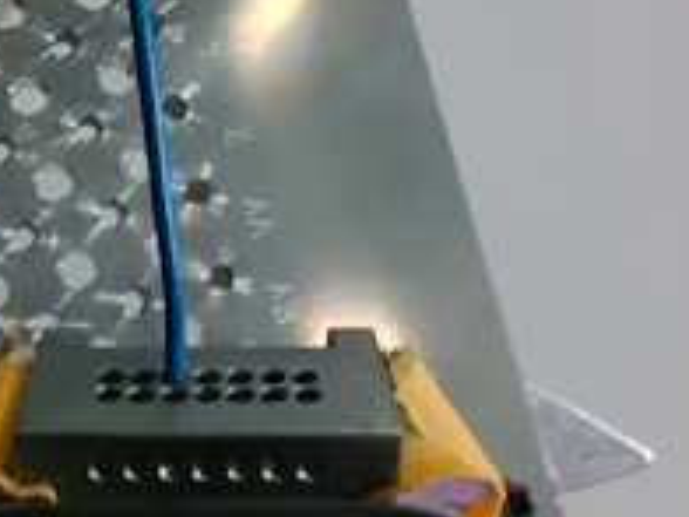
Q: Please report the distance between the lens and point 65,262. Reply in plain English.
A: 22.5 centimetres.
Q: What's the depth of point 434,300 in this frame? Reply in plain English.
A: Close to 25.0 centimetres.
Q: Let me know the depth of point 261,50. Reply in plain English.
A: Depth: 24.3 centimetres.
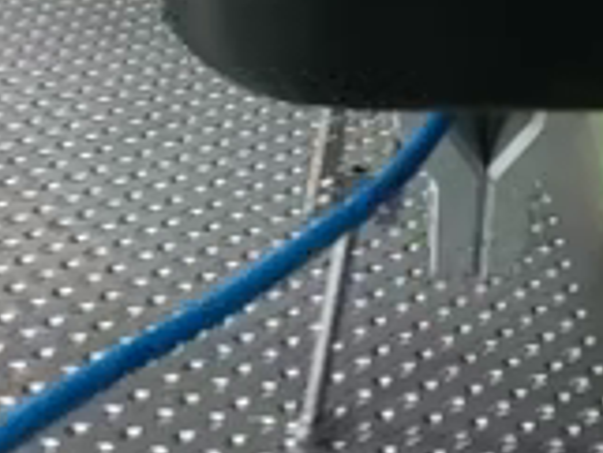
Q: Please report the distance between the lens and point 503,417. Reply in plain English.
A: 47.6 centimetres.
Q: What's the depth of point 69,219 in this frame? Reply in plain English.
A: Close to 55.3 centimetres.
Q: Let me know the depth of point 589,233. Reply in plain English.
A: Depth: 60.0 centimetres.
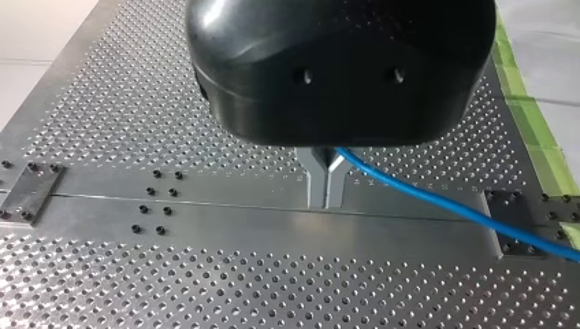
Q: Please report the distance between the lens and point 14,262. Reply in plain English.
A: 48.5 centimetres.
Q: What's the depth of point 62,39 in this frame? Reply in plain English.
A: Close to 81.5 centimetres.
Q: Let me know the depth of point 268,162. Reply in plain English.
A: Depth: 59.6 centimetres.
